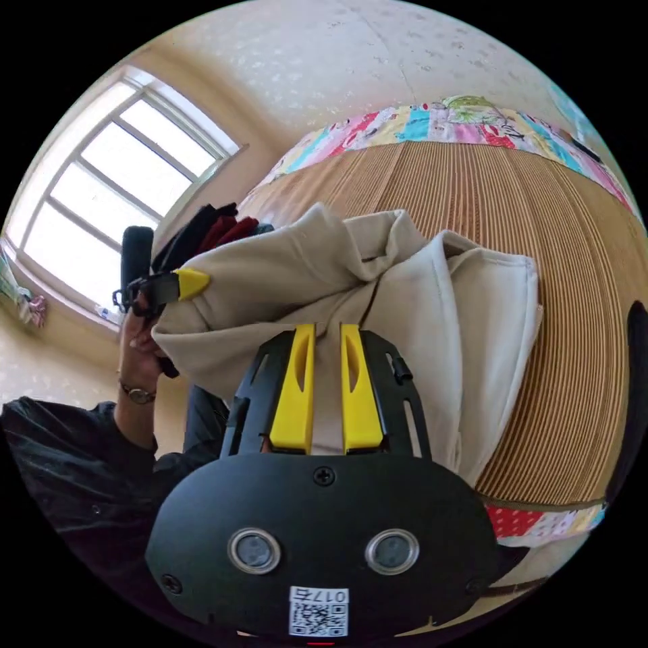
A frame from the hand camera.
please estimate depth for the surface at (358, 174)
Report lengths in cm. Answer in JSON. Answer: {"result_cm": 43.7}
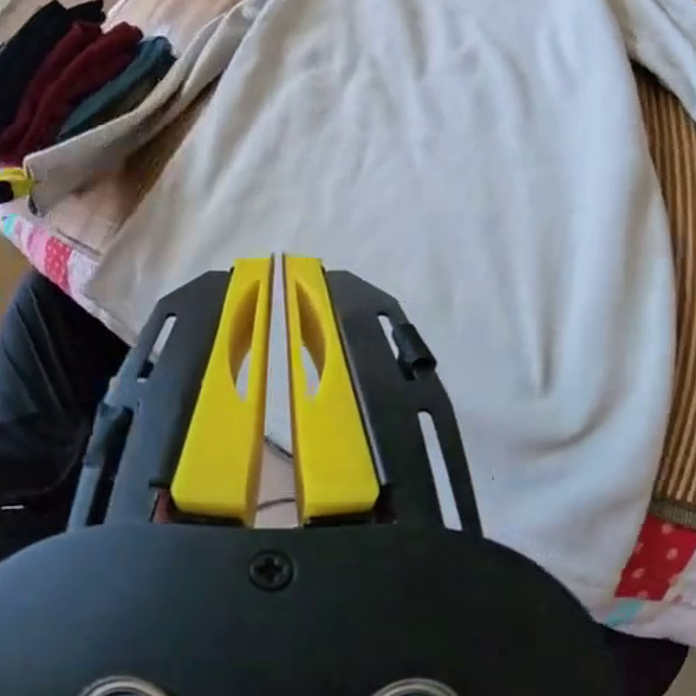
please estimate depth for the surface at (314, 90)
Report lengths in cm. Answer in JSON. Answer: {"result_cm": 32.4}
